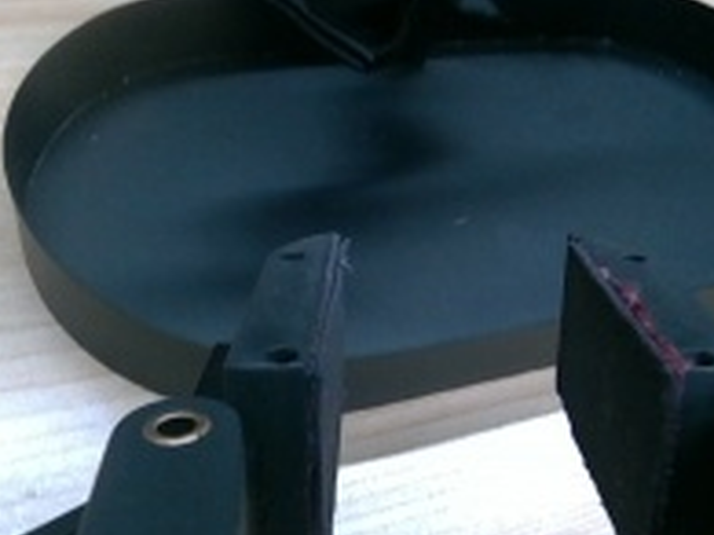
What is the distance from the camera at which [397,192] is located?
0.873 feet

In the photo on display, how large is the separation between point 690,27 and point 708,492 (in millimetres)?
305

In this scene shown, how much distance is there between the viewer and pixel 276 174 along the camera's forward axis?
10.30 inches

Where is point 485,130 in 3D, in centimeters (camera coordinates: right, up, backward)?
(4.8, 5.1, -29.5)

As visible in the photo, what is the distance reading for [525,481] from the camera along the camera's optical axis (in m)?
0.210

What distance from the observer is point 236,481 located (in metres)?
0.063

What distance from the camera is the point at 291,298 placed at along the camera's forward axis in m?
0.089

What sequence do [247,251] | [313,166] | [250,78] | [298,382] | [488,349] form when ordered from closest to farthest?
[298,382] → [488,349] → [247,251] → [313,166] → [250,78]

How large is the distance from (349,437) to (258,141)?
0.111 m

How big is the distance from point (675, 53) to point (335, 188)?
180 mm

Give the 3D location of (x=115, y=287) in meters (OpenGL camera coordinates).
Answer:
(-0.067, -0.006, -0.224)

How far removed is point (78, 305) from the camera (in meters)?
0.197

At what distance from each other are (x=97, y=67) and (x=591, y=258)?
210 millimetres

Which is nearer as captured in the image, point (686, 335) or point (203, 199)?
point (686, 335)

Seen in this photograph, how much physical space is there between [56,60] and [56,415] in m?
0.110

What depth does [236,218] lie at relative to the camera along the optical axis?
0.247 m

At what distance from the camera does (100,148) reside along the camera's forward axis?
256 mm

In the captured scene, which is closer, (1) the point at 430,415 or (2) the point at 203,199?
(1) the point at 430,415

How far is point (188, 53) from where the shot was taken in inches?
11.16

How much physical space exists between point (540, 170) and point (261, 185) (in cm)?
10.2

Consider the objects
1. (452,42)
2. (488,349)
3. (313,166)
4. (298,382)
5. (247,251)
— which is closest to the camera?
(298,382)

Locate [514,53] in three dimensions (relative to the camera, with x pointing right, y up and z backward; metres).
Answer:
(0.066, 0.090, -0.331)

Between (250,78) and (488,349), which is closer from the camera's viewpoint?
(488,349)
